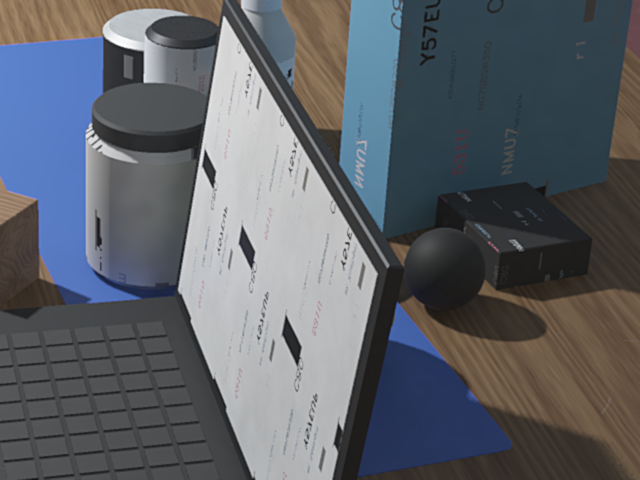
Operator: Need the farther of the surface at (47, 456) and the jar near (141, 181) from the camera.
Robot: jar near (141, 181)
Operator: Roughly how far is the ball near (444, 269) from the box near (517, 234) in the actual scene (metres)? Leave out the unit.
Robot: 0.09
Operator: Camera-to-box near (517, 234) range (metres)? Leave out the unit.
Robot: 1.22
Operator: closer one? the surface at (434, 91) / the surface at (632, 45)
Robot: surface at (434, 91)
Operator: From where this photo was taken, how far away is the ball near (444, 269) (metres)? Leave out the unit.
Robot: 1.15
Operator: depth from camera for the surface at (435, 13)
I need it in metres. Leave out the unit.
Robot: 1.20
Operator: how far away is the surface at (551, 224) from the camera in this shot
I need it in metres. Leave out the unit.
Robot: 1.23
